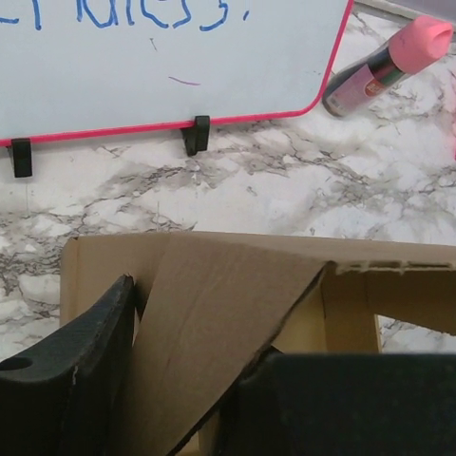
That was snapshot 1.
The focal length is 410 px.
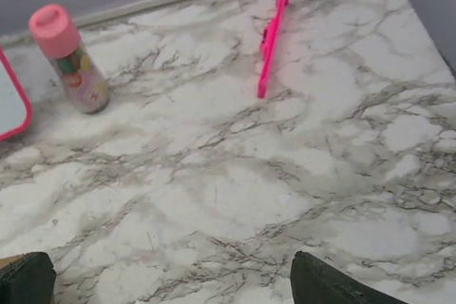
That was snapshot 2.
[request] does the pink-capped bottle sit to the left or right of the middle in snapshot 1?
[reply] Right.
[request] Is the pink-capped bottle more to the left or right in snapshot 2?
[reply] Left.
